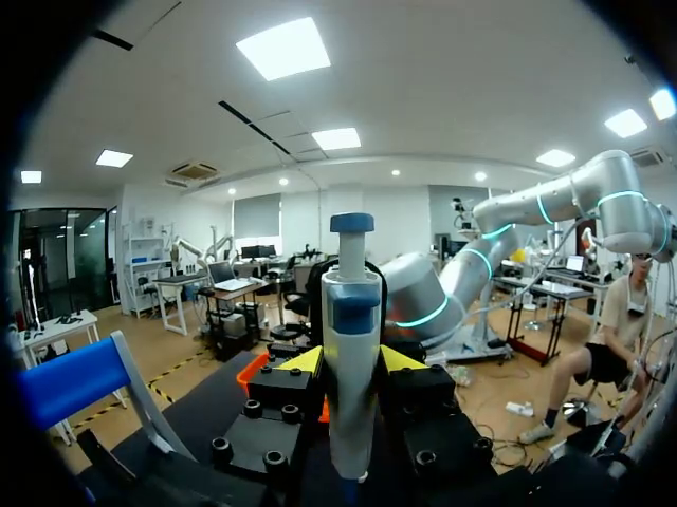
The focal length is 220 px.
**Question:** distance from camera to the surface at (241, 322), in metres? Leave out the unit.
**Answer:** 2.423

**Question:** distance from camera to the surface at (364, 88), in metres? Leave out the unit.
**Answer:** 1.641

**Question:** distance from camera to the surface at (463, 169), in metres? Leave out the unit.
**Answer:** 3.575

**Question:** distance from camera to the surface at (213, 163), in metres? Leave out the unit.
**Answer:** 3.037

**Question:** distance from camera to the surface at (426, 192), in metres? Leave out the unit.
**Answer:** 4.978

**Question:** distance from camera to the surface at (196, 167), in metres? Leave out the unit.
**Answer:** 2.973

